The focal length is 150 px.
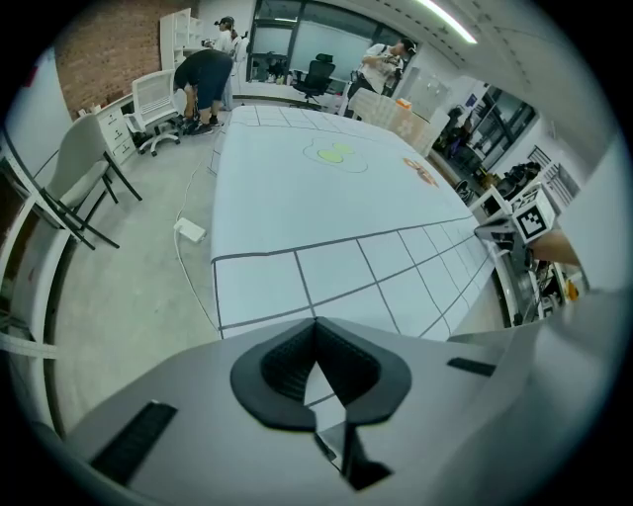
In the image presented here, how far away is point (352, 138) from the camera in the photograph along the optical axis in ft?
0.963

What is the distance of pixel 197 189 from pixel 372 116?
158.5 cm

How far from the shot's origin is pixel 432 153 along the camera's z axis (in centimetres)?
265.0

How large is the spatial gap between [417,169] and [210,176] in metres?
1.330

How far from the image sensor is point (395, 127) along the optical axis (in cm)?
110.4

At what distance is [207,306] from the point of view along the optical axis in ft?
1.974

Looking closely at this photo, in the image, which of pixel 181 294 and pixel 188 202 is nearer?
pixel 181 294

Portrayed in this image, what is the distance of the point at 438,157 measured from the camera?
8.521ft

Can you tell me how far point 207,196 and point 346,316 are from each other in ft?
3.845

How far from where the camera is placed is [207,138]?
121.4 centimetres

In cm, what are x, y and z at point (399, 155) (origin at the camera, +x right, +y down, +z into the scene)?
(22.2, -24.2, 32.0)

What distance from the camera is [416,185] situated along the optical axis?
0.250m

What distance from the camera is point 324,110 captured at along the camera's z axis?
8.210 ft

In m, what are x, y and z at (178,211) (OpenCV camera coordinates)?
(-0.904, -0.242, 0.773)

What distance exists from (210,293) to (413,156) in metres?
1.005
